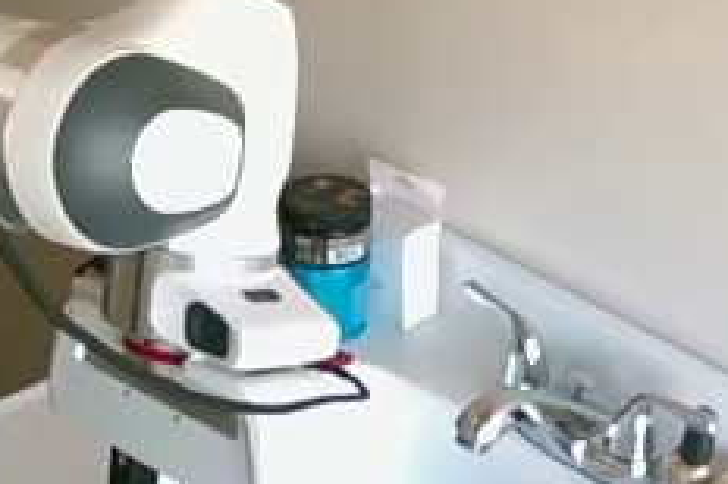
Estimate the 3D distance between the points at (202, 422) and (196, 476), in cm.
2.9
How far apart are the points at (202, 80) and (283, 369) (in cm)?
14.4
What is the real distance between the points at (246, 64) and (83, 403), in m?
0.23
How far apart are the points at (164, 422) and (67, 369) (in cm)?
9.6
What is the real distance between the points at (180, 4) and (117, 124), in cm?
8.7
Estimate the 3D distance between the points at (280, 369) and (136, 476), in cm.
13.5
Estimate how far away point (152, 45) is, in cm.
52.4
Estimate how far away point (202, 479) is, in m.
0.62
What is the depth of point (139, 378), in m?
0.66
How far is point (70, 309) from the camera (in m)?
0.69
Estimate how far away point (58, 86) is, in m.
0.49
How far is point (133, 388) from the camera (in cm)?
65.6
